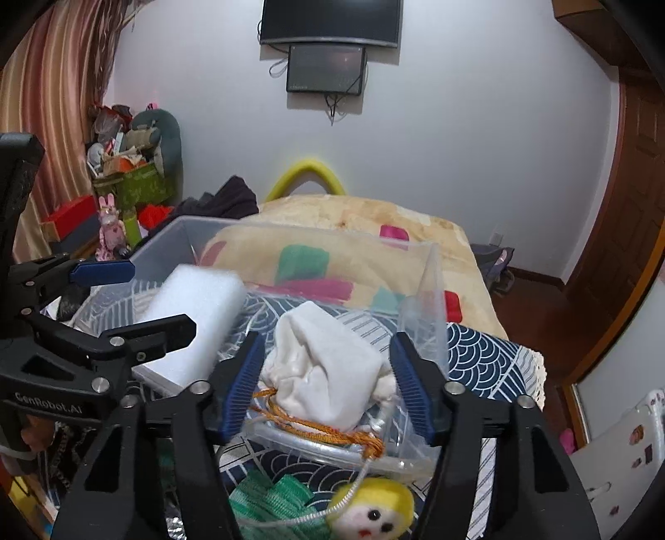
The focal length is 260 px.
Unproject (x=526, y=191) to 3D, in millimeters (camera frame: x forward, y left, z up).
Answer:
(1054, -1106, 475)

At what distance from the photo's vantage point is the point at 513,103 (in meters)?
0.792

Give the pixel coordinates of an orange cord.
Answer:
(332,431)

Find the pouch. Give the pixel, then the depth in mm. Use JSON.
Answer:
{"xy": [328, 369], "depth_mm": 127}

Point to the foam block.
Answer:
(195,315)

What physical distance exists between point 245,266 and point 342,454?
0.587 ft

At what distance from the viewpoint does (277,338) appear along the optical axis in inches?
6.02

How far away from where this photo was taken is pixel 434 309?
125 millimetres

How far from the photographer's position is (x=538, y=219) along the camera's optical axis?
1.128m

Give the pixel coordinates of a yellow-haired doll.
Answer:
[373, 511]

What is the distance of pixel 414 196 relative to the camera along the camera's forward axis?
3.989 feet

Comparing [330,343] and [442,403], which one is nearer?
[442,403]

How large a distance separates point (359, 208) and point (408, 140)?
661 mm

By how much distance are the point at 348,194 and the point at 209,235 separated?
44.97 inches

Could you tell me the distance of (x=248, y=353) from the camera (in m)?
0.096

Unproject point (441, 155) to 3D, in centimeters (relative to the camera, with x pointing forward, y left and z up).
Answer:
(106.1, -55.2, 58.9)

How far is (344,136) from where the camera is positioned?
43.02 inches

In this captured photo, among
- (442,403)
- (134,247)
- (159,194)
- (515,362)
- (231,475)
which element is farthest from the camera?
(159,194)

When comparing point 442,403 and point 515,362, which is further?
point 515,362

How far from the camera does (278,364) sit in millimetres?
138

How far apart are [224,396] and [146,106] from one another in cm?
180.4
